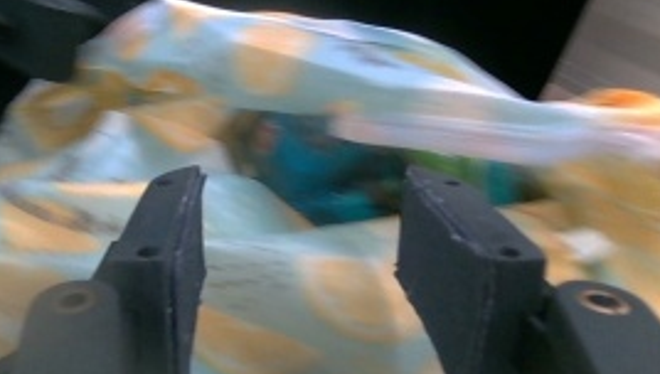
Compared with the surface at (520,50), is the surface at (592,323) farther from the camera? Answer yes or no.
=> No.
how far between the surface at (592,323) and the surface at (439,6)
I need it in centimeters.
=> ~133.6 cm.
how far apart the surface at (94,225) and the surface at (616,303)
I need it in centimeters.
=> ~14.2 cm.
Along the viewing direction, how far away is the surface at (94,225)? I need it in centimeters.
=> ~16.3 cm.
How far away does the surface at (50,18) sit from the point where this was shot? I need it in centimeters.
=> ~12.9 cm.
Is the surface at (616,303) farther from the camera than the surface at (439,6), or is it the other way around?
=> The surface at (439,6).
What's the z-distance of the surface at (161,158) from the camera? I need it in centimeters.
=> ~17.6 cm.
